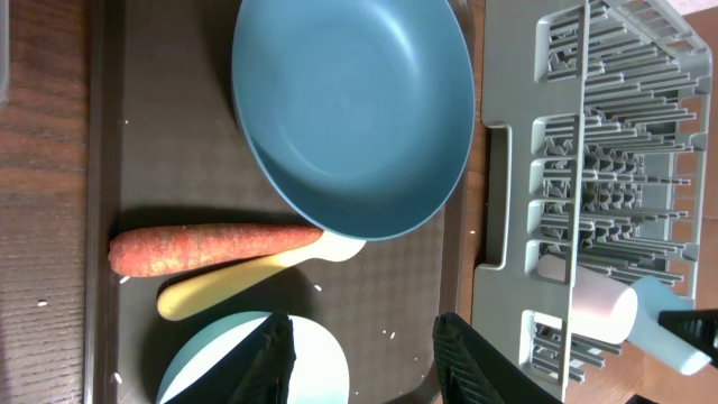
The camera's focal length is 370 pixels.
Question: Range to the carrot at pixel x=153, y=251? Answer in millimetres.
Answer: about 190 mm

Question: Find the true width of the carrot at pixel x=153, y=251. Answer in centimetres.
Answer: about 2.3 cm

